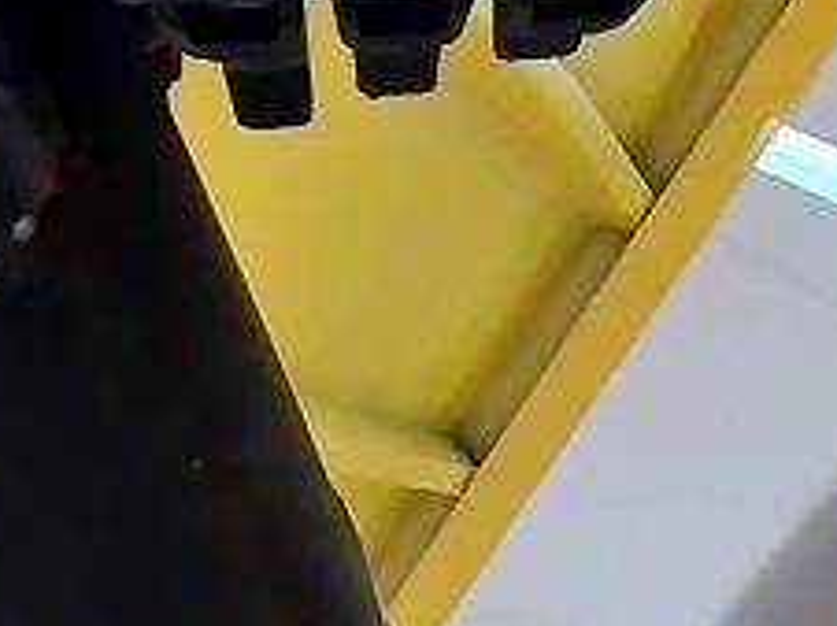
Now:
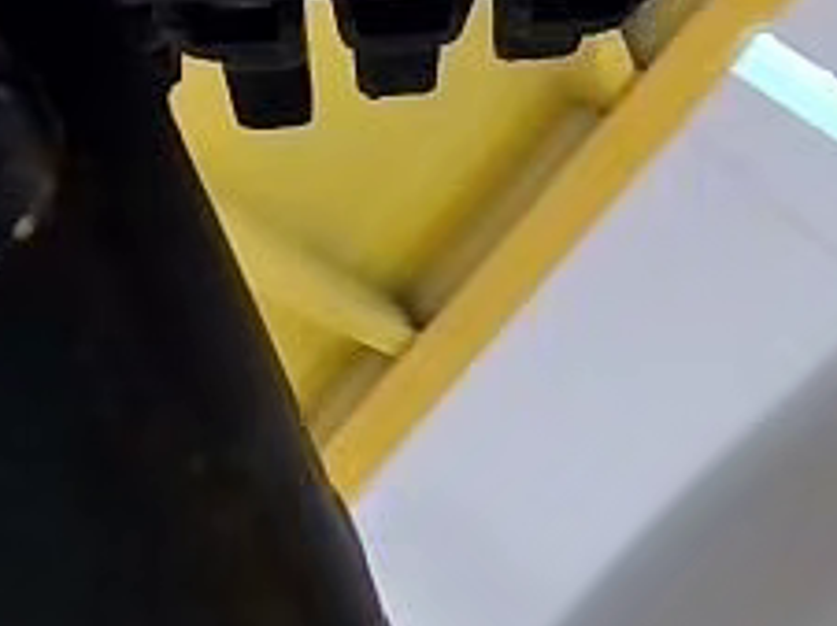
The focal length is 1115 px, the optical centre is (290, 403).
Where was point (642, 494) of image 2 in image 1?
[716, 583]
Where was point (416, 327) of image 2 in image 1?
[473, 464]
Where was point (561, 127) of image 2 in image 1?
[593, 250]
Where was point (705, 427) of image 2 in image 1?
[769, 508]
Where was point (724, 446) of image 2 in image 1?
[791, 524]
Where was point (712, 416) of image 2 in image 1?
[775, 496]
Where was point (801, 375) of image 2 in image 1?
out of view
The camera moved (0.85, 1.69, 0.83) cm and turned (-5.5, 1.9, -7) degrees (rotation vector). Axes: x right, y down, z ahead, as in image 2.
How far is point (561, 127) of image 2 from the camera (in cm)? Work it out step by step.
In image 1: (593, 250)
Lens distortion: small
Corrected for the turn = (593, 250) rotated by (5.5, -1.9, 7) degrees = (581, 178)
Shift in y = 178 - 127 = 51 px
Pixels from centre = 178 - 403 = -225 px
Depth = (focal length × move down - pixels from centre × move ahead) / shift = (1115 × 1.69 - (-225) × 0.83) / 51 = (1884.35 - (-186.75)) / 51 = 2071.1 / 51 = 40.6 cm
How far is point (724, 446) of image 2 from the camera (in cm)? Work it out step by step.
In image 1: (791, 524)
Lens distortion: small
Corrected for the turn = (791, 524) rotated by (5.5, -1.9, 7) degrees = (732, 472)
Shift in y = 472 - 446 = 26 px
Pixels from centre = 472 - 403 = 69 px
Depth = (focal length × move down - pixels from centre × move ahead) / shift = (1115 × 1.69 - 69 × 0.83) / 26 = (1884.35 - 57.27) / 26 = 1827.08 / 26 = 70.3 cm
